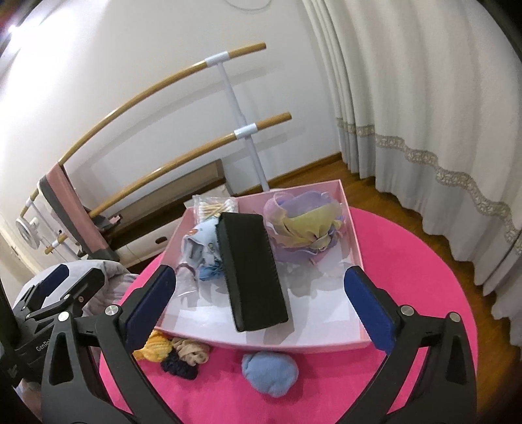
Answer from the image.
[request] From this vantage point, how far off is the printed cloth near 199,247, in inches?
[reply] Roughly 9.8 in from the viewpoint.
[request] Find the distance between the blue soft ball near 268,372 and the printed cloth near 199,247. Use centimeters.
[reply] Roughly 17.1 cm in a straight line.
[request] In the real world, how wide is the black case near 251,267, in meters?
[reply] About 0.059 m across.
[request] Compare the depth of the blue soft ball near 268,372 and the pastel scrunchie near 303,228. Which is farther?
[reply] I think the pastel scrunchie.
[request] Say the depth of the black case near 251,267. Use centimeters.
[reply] Estimated at 20.9 cm.
